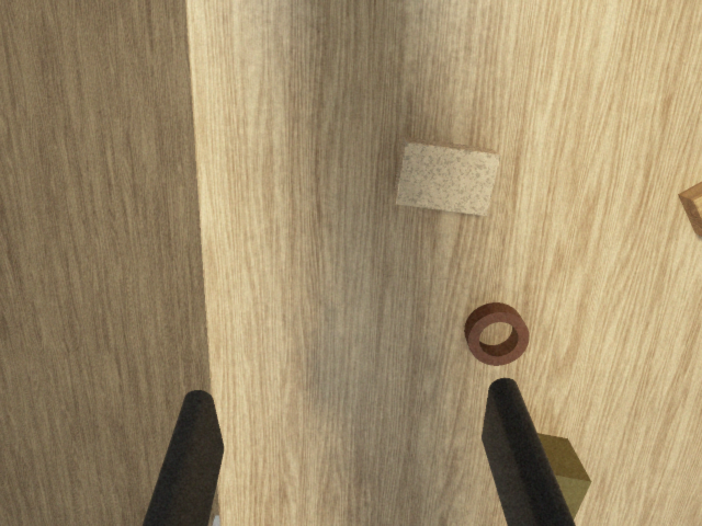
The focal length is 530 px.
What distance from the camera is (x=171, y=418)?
1507 millimetres

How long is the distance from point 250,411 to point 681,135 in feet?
1.39

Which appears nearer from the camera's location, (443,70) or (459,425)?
(443,70)

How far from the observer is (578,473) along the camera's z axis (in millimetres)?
445

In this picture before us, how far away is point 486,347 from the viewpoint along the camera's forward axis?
0.45 meters

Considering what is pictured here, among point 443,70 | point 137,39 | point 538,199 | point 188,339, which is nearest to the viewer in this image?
point 443,70

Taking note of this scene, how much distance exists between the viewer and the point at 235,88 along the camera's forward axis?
387mm

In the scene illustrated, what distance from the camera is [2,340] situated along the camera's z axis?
1429mm

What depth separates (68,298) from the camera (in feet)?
4.53

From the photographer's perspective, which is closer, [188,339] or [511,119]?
[511,119]

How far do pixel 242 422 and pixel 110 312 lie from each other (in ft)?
3.44

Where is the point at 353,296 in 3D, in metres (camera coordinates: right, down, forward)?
(0.002, 0.028, 0.444)

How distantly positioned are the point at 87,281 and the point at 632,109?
4.365 feet

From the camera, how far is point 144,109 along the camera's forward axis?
1.21 metres

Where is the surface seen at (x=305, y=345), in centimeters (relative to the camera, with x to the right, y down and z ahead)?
(-4.0, 7.3, 46.2)

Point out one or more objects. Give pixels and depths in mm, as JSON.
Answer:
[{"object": "box", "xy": [445, 175], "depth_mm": 375}]

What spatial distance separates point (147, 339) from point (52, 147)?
534 mm

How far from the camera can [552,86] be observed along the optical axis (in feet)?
1.25
